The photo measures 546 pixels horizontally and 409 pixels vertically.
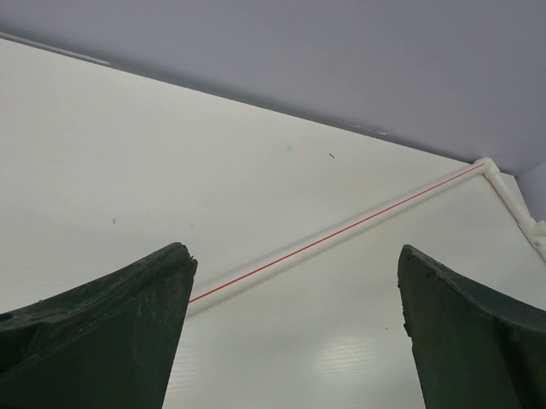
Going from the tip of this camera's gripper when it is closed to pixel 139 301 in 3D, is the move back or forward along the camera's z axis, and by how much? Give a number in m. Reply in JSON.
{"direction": "back", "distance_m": 0.044}

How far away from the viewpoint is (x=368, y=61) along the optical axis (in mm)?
591

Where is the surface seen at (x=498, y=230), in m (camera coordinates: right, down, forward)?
(0.494, 0.057, 0.766)

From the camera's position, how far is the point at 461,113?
2.326 feet

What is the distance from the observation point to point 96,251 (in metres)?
0.436

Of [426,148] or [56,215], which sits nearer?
[56,215]

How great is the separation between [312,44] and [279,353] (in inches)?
17.42

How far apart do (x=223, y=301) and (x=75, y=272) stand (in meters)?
0.166

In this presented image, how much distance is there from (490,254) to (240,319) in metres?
0.551

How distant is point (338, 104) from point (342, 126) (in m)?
0.066

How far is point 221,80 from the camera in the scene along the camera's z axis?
621 mm

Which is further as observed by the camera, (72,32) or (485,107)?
(485,107)

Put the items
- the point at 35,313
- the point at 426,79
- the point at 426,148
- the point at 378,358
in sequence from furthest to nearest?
the point at 426,148 > the point at 426,79 > the point at 378,358 > the point at 35,313

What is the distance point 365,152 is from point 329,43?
228 millimetres

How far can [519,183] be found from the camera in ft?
3.063

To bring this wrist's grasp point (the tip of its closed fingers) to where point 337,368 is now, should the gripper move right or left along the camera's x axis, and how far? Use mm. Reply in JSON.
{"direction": "right", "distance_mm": 76}

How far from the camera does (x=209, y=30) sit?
53.5cm

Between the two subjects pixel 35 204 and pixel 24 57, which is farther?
pixel 24 57

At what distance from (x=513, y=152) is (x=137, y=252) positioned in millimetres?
852

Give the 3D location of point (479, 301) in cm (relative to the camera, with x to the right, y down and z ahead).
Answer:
(4.9, 2.3, 8.3)

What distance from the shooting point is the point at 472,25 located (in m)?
0.528

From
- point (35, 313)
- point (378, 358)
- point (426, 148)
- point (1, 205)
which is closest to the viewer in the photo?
point (35, 313)

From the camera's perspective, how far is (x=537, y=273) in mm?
754

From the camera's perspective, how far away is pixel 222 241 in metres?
0.501

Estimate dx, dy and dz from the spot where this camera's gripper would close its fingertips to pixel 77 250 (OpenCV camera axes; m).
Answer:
(-0.225, 0.033, 0.279)

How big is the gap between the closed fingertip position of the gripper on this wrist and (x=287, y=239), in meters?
0.393

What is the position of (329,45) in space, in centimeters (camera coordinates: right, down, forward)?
(8.7, -24.2, 56.0)
